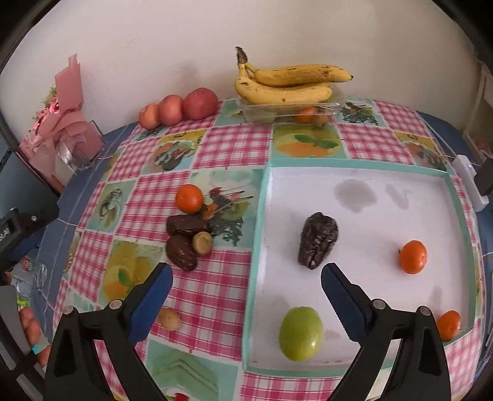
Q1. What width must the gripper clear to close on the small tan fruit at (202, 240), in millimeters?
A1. 24 millimeters

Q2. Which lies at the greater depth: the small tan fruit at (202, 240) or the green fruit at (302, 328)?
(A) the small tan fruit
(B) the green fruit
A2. (A) the small tan fruit

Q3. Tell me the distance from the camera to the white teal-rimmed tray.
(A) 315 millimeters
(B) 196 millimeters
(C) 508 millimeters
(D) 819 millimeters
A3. (B) 196 millimeters

